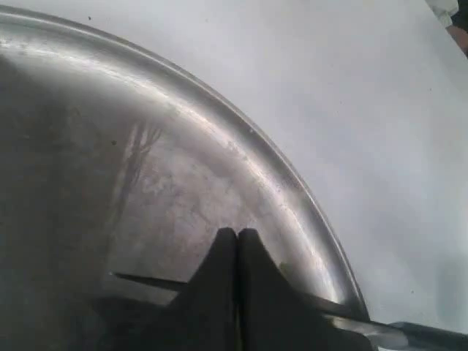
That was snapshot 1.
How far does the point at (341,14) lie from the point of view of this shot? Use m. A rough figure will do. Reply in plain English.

It's about 0.35 m away.

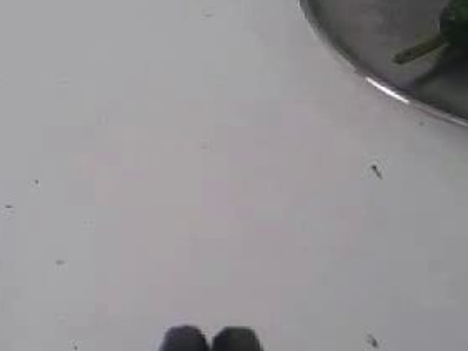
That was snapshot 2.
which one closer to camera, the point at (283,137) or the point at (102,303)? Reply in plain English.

That would be the point at (102,303).

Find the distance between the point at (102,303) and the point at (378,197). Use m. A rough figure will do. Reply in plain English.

Close to 0.10 m.

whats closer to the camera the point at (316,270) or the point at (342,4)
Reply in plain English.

The nearer one is the point at (316,270).

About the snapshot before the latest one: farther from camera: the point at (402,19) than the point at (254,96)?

Yes

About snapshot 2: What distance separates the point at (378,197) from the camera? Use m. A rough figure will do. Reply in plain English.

0.29 m from the camera.

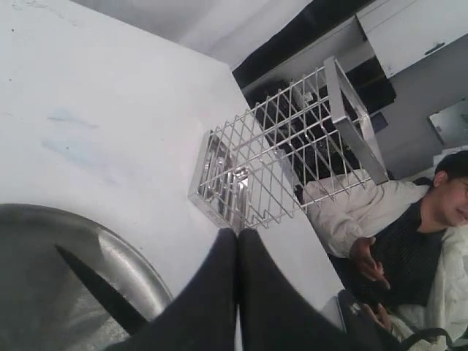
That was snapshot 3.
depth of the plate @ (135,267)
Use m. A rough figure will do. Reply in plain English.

Roughly 0.31 m.

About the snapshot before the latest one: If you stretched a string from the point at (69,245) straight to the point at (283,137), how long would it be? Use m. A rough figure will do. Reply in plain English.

0.09 m

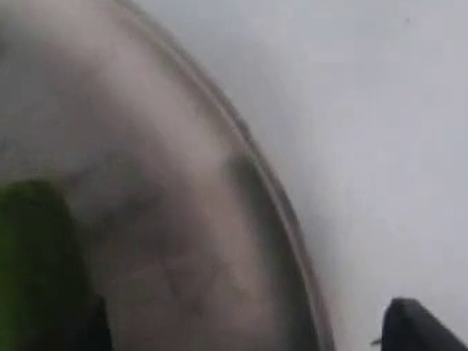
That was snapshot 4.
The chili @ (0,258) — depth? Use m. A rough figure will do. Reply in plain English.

Maybe 0.15 m.

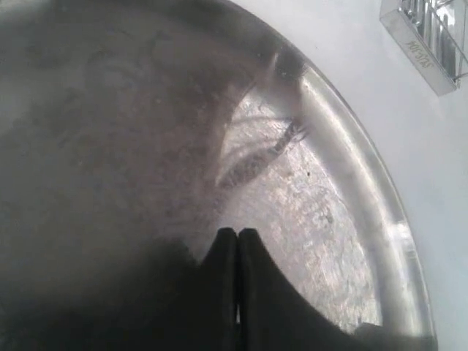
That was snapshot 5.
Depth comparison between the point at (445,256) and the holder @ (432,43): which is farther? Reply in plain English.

The holder @ (432,43) sits farther back.

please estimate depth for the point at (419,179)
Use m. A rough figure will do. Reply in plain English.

Roughly 0.26 m.

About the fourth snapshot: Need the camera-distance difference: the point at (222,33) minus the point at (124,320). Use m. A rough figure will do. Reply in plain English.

by 0.04 m

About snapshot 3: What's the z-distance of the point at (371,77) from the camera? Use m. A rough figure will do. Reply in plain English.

The depth is 2.16 m.

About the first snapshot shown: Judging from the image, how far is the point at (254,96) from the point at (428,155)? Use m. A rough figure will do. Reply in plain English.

Approximately 0.20 m.

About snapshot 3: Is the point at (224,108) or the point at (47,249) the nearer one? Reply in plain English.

The point at (47,249) is closer.

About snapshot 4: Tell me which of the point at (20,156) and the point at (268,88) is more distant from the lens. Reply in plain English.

the point at (268,88)

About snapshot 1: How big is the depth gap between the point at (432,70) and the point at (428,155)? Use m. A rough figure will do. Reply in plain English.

The point at (432,70) is 0.10 m farther back.

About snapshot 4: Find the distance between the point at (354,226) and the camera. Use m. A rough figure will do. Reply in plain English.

That's 0.19 m.

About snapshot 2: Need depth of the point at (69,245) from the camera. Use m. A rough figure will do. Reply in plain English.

I'd estimate 0.29 m.

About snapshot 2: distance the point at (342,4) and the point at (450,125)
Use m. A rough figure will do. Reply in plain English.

Straight line: 0.09 m.

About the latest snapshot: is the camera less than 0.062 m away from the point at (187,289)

No

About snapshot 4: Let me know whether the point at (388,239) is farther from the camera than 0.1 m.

Yes

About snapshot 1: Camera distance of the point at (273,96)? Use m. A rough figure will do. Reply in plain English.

Maybe 0.23 m.

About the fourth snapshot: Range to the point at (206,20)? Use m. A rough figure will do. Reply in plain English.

About 0.20 m.

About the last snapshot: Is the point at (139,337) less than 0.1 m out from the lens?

Yes

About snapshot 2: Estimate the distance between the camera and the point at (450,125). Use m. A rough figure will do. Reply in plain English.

Depth: 0.32 m.

